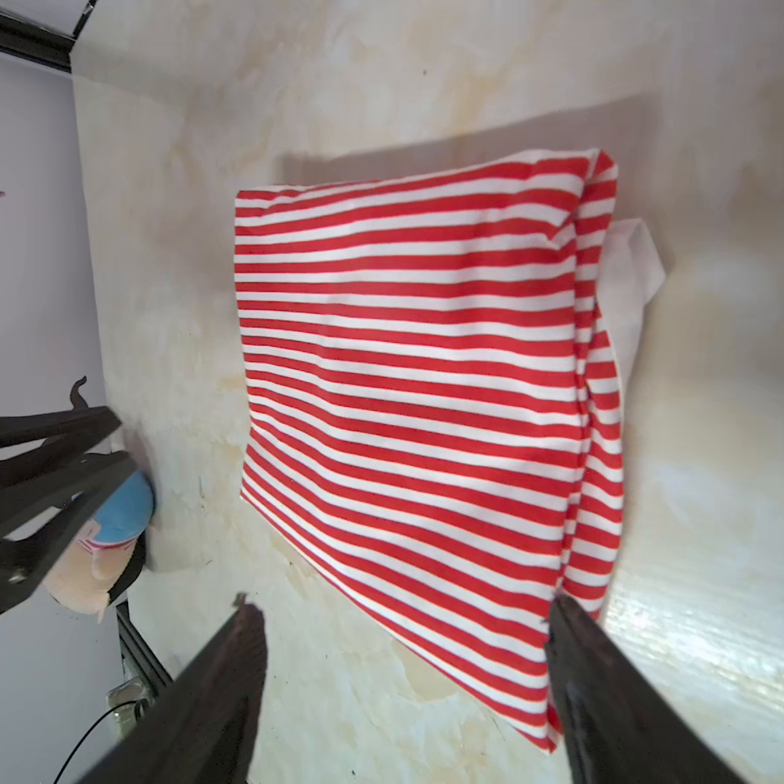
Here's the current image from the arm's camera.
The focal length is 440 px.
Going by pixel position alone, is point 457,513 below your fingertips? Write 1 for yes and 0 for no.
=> 0.
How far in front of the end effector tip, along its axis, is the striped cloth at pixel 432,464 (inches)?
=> 3.4 inches forward.
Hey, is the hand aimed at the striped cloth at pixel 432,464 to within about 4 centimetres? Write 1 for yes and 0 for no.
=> 1
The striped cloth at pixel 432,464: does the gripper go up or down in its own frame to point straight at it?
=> Down.
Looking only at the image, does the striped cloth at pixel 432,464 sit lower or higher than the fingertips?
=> Higher.
